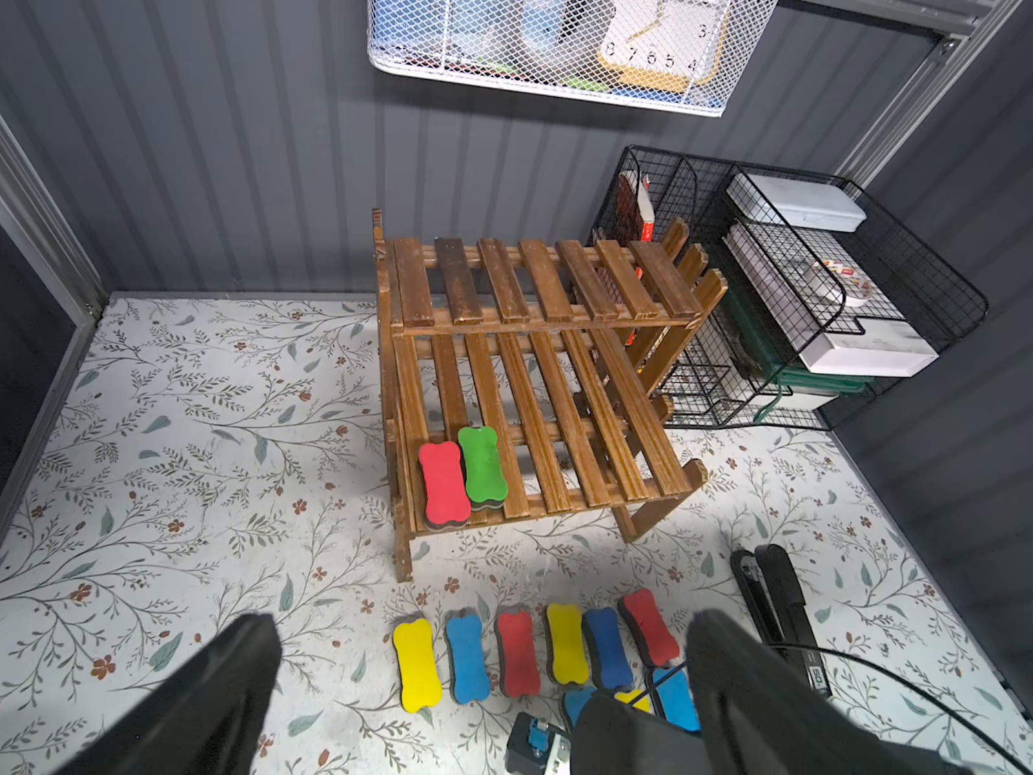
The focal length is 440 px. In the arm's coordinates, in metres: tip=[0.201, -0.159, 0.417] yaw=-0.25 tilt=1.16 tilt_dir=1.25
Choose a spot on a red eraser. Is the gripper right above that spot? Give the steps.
Red eraser: at (443, 481)
Going straight down, the gripper lands at: (404, 732)
Error right in the image ≈ 0.012 m
Error up in the image ≈ 0.155 m
Image right, in the arm's axes = (cos(yaw), sin(yaw)) = (cos(-0.25), sin(-0.25)) = (0.969, -0.247)
Image up, in the arm's axes = (-sin(yaw), cos(yaw)) = (0.247, 0.969)
Move = error right × image right + error up × image up = 0.012 × (0.969, -0.247) + 0.155 × (0.247, 0.969) = (0.050, 0.147) m
Target = tip + move = (0.201, -0.159) + (0.050, 0.147) = (0.251, -0.012) m
Distance to move = √(0.050² + 0.147²) = 0.155 m
Lined up (within 0.02 m)? 0.155 ≥ 0.02, so no
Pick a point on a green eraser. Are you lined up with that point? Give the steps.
Green eraser: at (481, 464)
Going straight down, the gripper lands at: (404, 732)
Error right in the image ≈ 0.045 m
Error up in the image ≈ 0.174 m
Image right, in the arm's axes = (cos(yaw), sin(yaw)) = (cos(-0.25), sin(-0.25)) = (0.969, -0.247)
Image up, in the arm's axes = (-sin(yaw), cos(yaw)) = (0.247, 0.969)
Move = error right × image right + error up × image up = 0.045 × (0.969, -0.247) + 0.174 × (0.247, 0.969) = (0.087, 0.157) m
Target = tip + move = (0.201, -0.159) + (0.087, 0.157) = (0.288, -0.002) m
Distance to move = √(0.087² + 0.157²) = 0.179 m
Lined up (within 0.02 m)? 0.179 ≥ 0.02, so no
